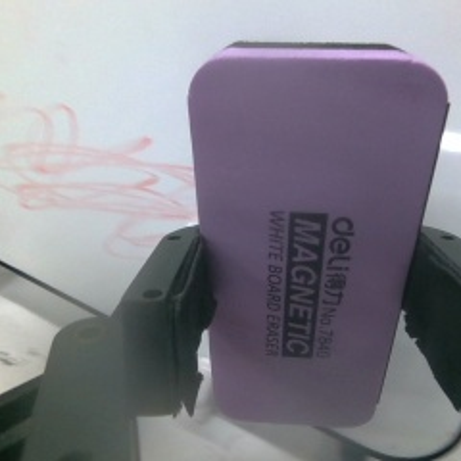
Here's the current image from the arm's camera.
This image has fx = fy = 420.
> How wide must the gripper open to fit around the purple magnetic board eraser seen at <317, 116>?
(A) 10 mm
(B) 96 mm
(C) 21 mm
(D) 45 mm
D
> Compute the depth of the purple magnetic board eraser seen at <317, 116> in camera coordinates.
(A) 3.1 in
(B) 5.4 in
A
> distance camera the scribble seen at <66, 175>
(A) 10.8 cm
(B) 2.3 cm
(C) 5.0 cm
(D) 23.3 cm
D
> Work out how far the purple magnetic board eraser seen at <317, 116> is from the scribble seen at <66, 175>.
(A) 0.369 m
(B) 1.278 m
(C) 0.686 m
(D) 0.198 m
D
